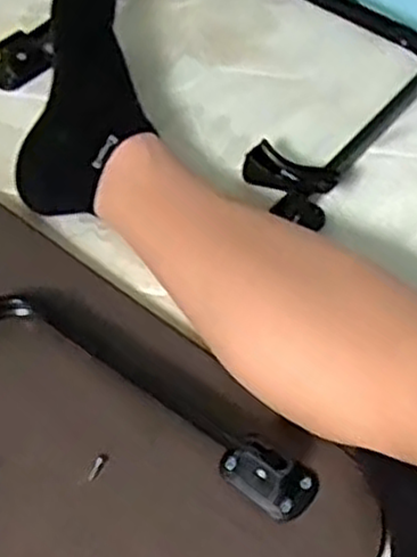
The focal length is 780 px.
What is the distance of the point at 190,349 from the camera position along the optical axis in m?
0.53

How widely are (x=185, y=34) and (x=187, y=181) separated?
235mm

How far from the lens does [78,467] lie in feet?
1.56

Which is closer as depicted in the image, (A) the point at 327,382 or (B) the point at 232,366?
(A) the point at 327,382

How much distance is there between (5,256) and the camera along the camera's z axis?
0.59 m

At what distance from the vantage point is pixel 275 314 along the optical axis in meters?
0.47

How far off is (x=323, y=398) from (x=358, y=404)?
0.02 metres

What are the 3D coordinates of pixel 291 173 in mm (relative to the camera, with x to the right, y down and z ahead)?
(64, -79, 616)

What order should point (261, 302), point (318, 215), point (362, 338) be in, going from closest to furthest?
point (362, 338) → point (261, 302) → point (318, 215)

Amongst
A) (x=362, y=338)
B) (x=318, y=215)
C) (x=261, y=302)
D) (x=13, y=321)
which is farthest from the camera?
(x=318, y=215)

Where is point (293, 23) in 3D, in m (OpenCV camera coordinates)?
(0.077, -0.227, 0.737)

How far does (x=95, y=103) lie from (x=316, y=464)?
0.34 m

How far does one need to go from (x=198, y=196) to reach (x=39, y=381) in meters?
0.17

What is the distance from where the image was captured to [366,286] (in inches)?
18.25

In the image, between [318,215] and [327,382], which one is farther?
[318,215]

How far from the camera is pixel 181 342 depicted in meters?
0.54

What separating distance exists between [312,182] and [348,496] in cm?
24.6

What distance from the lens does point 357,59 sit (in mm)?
714

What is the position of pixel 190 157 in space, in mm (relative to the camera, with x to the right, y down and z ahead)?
(-14, -99, 668)

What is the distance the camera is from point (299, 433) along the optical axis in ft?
1.58

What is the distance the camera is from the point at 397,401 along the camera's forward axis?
41.3 centimetres

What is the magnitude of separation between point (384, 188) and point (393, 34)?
174 millimetres

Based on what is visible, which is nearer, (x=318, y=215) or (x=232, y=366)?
(x=232, y=366)
